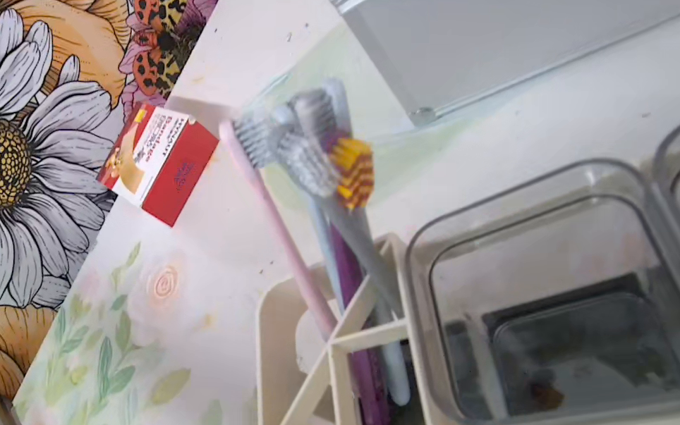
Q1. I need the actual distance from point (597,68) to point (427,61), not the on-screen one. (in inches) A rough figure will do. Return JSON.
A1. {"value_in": 4}

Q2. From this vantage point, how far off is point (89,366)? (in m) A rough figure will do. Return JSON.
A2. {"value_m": 0.46}

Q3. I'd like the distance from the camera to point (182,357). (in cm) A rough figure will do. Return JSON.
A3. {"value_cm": 39}

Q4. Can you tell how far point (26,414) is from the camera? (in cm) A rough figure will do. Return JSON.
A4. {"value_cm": 49}

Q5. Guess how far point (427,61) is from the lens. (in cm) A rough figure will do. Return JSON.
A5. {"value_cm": 33}

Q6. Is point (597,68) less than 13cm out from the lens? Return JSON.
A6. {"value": false}

